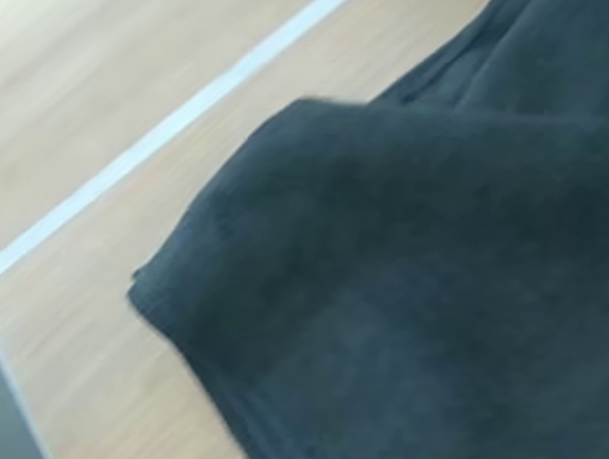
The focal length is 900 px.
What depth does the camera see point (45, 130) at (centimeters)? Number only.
47.7
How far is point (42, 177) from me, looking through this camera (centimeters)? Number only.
45.7
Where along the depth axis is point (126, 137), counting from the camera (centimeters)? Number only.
45.6
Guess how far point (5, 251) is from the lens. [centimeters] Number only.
43.8
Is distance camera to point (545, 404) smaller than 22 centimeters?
no
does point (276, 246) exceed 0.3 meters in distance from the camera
yes
